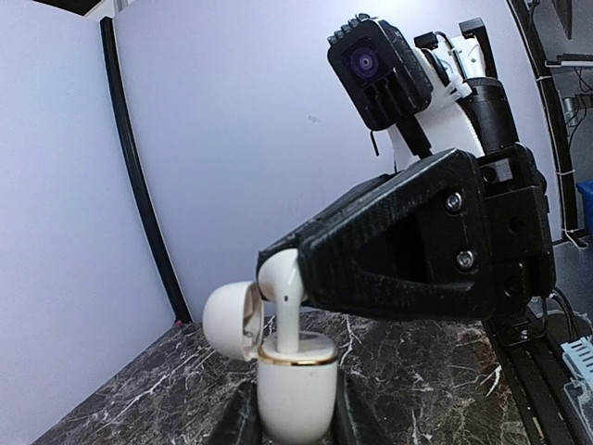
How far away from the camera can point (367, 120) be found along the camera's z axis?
144 mm

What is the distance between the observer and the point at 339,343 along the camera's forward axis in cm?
50.3

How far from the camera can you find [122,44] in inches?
29.39

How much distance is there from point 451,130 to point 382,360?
1.244 feet

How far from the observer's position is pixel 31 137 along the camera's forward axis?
51.4cm

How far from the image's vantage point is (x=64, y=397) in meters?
0.457

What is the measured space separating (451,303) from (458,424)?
0.274 metres

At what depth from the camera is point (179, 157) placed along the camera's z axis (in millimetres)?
765

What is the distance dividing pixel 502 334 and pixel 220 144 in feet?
2.225

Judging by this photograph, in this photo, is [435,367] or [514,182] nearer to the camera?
[514,182]

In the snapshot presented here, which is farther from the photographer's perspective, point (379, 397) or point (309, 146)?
point (309, 146)

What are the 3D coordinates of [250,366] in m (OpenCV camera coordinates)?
(-0.065, 0.243, 0.503)

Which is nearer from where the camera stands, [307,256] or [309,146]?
[307,256]

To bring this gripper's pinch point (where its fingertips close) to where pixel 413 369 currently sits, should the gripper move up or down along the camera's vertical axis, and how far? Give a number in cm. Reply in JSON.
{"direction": "down", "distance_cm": 14.1}

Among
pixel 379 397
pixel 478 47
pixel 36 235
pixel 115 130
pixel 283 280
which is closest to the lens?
pixel 283 280

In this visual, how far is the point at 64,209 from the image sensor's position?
0.581 metres

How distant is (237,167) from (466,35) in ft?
1.817

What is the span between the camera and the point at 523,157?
0.101 m

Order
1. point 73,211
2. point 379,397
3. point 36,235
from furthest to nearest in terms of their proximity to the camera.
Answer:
1. point 73,211
2. point 36,235
3. point 379,397

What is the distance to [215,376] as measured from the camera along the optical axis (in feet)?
1.627

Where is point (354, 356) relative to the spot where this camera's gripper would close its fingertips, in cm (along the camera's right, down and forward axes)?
(9.8, 14.9, 36.0)

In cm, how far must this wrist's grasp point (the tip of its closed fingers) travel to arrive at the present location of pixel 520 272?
8.9

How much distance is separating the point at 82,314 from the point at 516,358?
0.779 m

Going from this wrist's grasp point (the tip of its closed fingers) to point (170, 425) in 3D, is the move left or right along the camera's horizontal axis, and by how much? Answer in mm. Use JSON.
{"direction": "left", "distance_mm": 33}

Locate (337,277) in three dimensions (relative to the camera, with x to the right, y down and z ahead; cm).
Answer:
(1.3, 1.4, 8.2)

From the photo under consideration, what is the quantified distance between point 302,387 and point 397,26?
69.2cm

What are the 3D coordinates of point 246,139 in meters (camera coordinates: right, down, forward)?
(-0.098, -0.191, 0.702)
